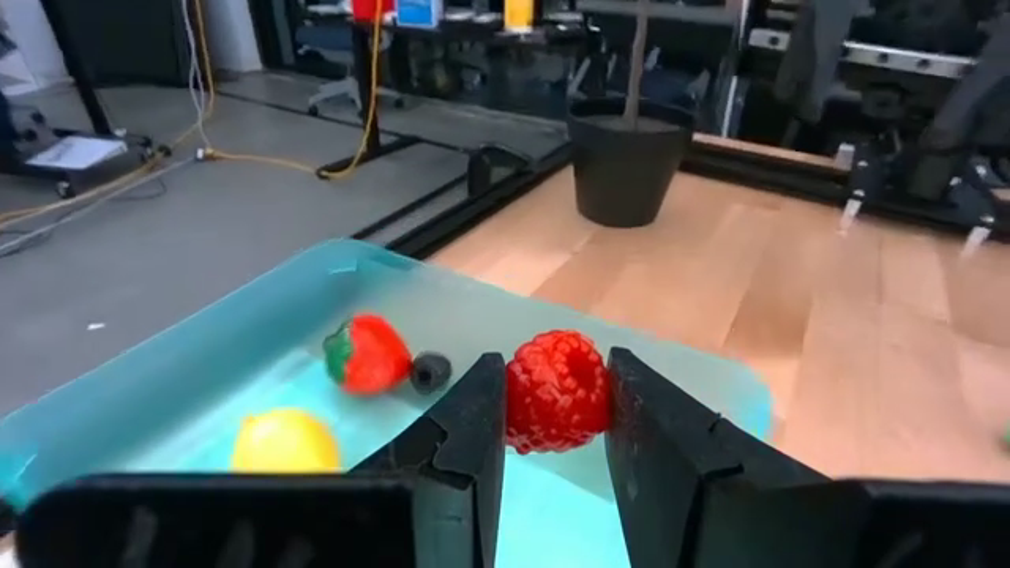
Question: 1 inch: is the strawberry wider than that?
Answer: yep

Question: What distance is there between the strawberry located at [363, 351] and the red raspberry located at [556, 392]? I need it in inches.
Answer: 7.8 inches

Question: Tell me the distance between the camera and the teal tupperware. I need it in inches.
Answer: 9.8 inches

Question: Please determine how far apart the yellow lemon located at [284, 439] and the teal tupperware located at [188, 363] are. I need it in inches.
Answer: 2.9 inches

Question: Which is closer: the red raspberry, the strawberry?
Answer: the red raspberry

